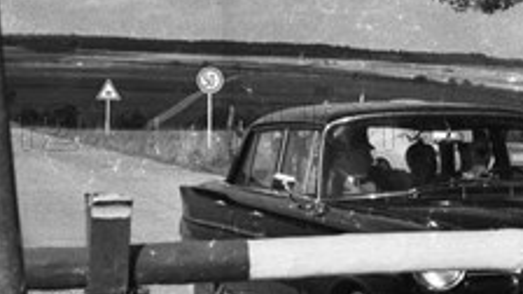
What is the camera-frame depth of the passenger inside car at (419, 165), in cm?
721.5
